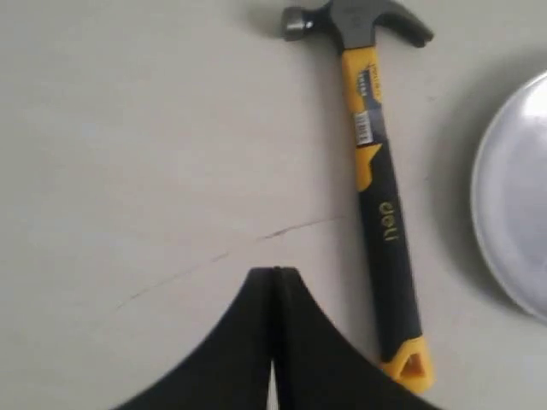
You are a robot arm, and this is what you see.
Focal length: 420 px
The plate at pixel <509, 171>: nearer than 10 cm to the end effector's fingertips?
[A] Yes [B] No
B

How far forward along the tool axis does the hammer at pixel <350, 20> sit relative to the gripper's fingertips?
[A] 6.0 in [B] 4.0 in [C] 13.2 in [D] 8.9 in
D

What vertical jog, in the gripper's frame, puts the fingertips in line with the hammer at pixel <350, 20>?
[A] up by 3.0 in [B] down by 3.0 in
A

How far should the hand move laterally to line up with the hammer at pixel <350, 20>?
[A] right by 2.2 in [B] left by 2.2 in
A

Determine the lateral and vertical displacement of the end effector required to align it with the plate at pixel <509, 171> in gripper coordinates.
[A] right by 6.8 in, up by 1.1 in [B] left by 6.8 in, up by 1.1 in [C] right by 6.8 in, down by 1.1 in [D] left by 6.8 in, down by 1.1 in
C

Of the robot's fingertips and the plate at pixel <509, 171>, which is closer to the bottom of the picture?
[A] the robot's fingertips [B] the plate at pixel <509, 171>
A

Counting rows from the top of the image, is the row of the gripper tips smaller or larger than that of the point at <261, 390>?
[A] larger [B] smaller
B

